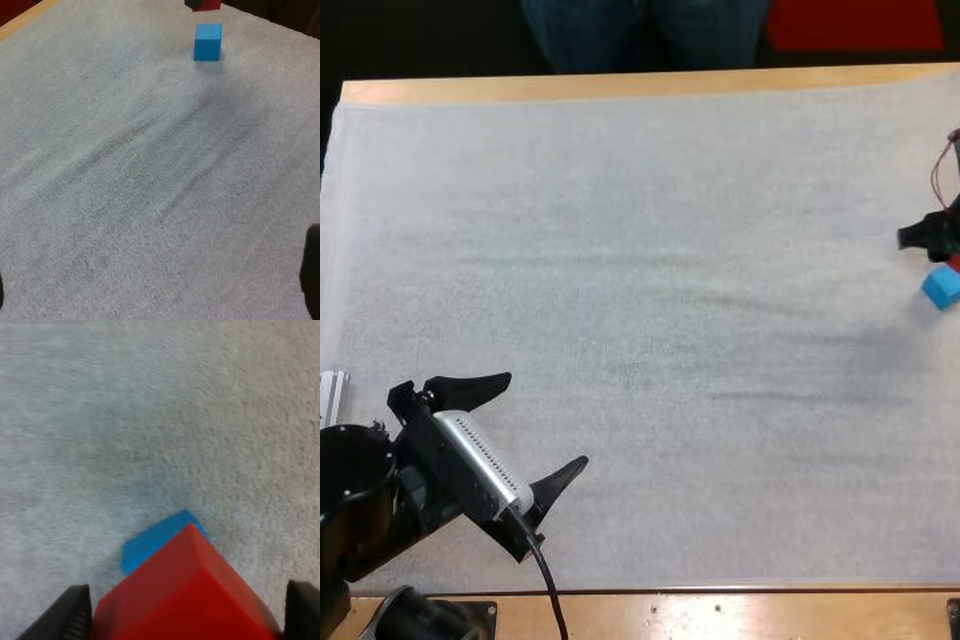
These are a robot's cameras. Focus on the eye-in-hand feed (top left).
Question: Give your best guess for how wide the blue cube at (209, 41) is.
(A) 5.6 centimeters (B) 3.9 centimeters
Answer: B

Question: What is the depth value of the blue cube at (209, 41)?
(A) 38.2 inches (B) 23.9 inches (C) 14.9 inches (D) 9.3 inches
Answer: B

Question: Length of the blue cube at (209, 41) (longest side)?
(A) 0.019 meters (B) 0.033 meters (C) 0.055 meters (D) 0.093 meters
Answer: C

